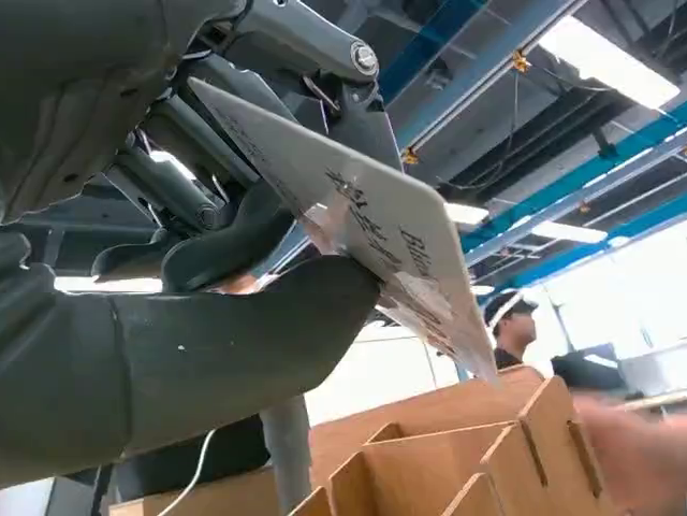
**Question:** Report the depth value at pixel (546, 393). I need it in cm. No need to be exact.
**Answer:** 16cm.

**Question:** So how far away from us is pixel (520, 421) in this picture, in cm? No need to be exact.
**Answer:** 15cm.

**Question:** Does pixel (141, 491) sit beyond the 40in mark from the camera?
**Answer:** No.

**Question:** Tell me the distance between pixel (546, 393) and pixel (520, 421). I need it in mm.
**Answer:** 19mm.

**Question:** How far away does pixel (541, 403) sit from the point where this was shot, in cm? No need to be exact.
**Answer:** 15cm.

